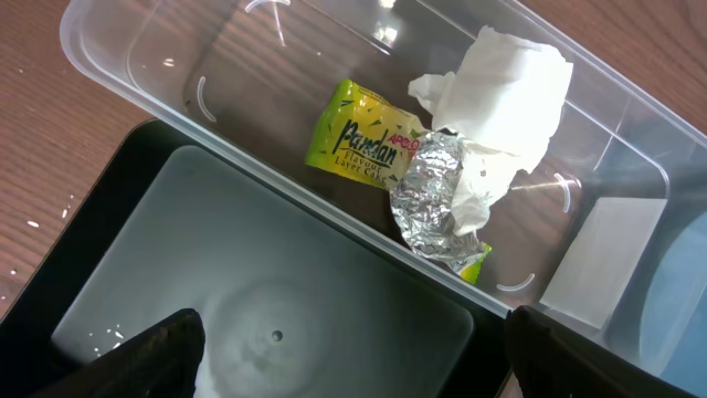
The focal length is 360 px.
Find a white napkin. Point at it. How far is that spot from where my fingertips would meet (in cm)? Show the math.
Where the fingertips would meet: pixel (352, 326), depth ≈ 9.5 cm
White napkin: pixel (497, 103), depth ≈ 20.0 cm
Ahead = object depth - fingertip depth = 20.0 - 9.5 = 10.5 cm
Right of the fingertips ≈ 8.0 cm
Down from the fingertips ≈ -8.7 cm
Total distance = √(ahead² + right² + down²) = √(10.5² + 8.0² + (-8.7)²) = 15.8 cm
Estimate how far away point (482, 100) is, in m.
0.20
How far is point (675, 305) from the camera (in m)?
0.18
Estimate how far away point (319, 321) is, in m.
0.25
